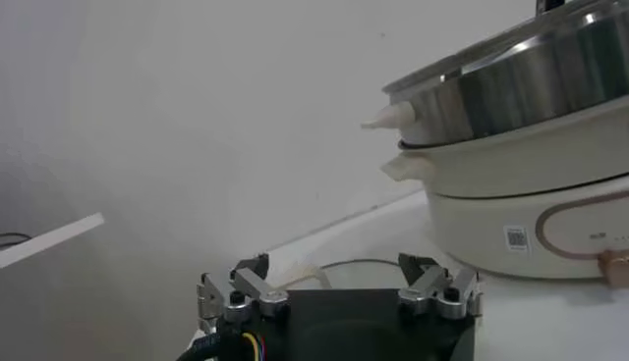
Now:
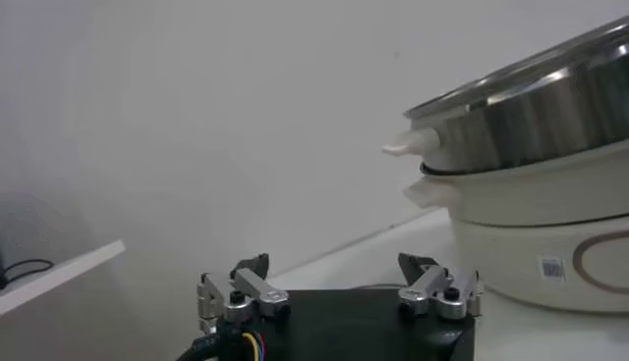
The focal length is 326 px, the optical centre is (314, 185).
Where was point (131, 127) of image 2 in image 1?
[112, 101]
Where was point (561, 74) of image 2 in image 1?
[532, 42]
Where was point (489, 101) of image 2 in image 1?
[463, 71]
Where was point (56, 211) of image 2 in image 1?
[34, 185]
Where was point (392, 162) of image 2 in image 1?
[376, 143]
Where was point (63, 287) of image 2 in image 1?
[42, 263]
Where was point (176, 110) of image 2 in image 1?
[159, 85]
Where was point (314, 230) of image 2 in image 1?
[298, 209]
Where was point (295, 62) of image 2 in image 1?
[281, 39]
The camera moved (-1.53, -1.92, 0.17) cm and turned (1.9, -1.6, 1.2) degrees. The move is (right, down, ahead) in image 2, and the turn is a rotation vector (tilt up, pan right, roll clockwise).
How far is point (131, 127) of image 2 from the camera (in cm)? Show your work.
Same point in image 1: (112, 101)
Lens distortion: small
Corrected for the turn = (112, 101) rotated by (-1.9, 1.6, -1.2) degrees = (124, 118)
Parallax in y = 118 - 127 = -9 px, too small to triangulate
Depth ≈ 64.1 cm
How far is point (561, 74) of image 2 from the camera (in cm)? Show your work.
Same point in image 1: (532, 42)
Lens distortion: small
Corrected for the turn = (532, 42) rotated by (-1.9, 1.6, -1.2) degrees = (539, 48)
Parallax in y = 48 - 74 = -26 px
Pixels from centre = 48 - 185 = -137 px
Depth = (focal length × move down - pixels from centre × move ahead) / parallax = (326 × (-1.92) - (-137) × 0.17) / (-26) = (-625.92 - (-23.29)) / (-26) = -602.63 / (-26) = 23.2 cm
